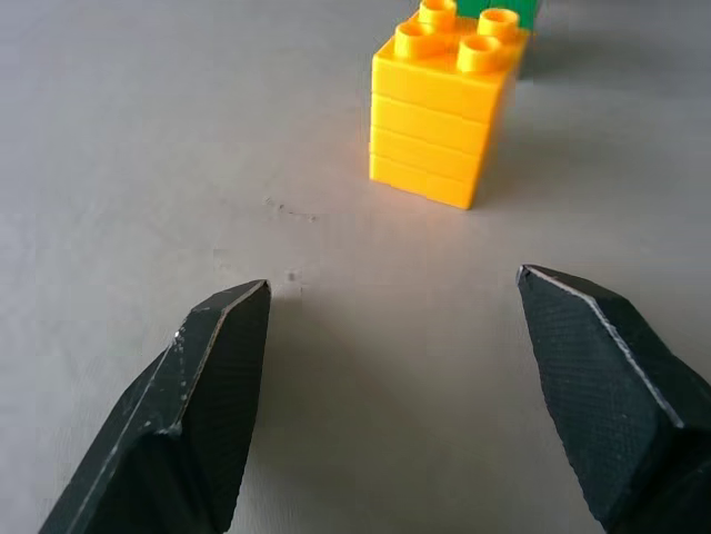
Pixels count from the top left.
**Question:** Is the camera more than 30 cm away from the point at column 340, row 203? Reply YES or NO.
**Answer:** NO

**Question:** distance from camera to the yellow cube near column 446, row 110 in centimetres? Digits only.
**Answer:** 10.8

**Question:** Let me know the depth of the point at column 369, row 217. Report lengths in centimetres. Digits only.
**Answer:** 12.6

